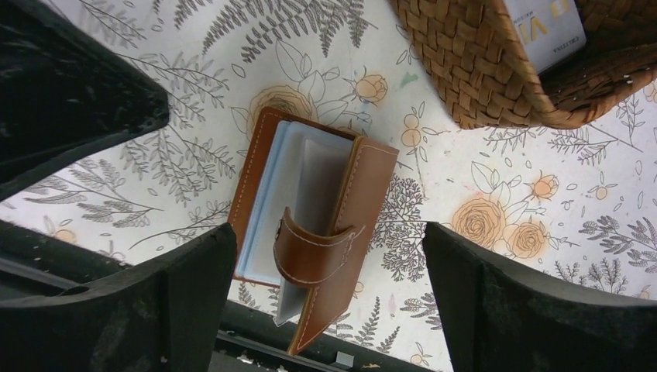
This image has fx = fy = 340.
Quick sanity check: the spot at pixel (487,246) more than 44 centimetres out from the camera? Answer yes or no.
No

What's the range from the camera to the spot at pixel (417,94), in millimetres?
About 204 millimetres

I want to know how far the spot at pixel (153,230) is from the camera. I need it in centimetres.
About 19.3 centimetres

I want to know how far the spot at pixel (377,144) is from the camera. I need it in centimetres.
About 15.8 centimetres

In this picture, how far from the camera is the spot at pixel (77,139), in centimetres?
About 8.4 centimetres

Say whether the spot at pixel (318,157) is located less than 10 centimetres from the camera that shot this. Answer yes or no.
No

